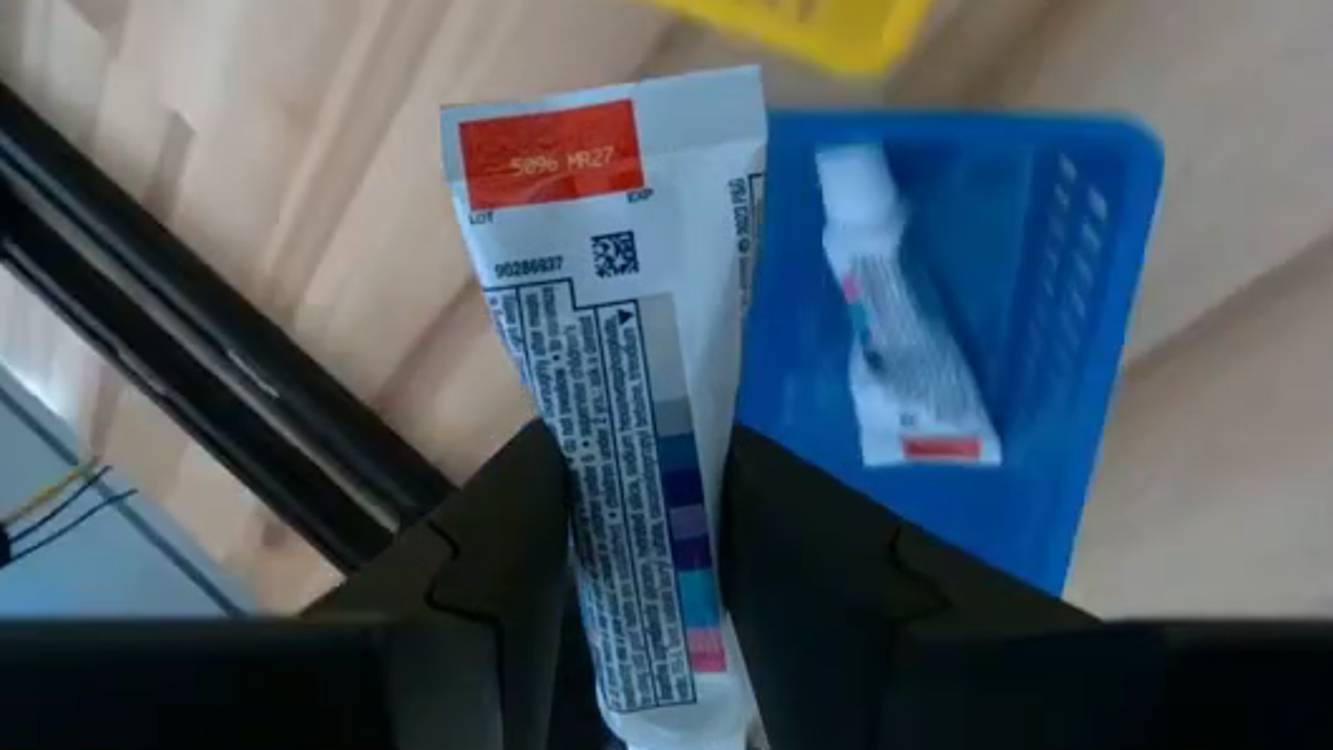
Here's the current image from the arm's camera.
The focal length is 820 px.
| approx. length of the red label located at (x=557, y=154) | 18 mm |
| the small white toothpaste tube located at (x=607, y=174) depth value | 87 mm |
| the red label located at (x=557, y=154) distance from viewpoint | 87 mm |
